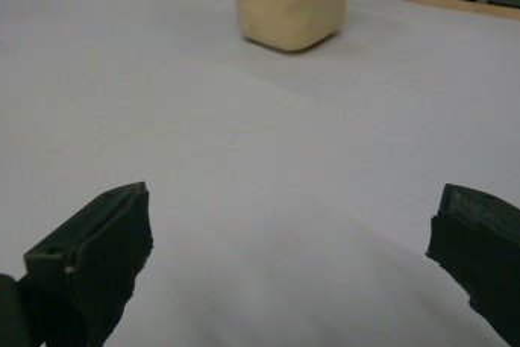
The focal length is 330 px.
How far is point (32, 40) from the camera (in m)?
0.36
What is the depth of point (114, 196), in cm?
7.9
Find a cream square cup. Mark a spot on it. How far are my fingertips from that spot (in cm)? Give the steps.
Where the fingertips would meet: pixel (283, 206), depth ≈ 11.2 cm
Cream square cup: pixel (287, 25), depth ≈ 27.2 cm
Forward = object depth - fingertip depth = 27.2 - 11.2 = 16.0 cm
Right of the fingertips ≈ 1.7 cm
Down from the fingertips ≈ -13.9 cm
Total distance = √(forward² + right² + down²) = √(16.0² + 1.7² + (-13.9)²) = 21.3 cm
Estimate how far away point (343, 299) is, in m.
0.14
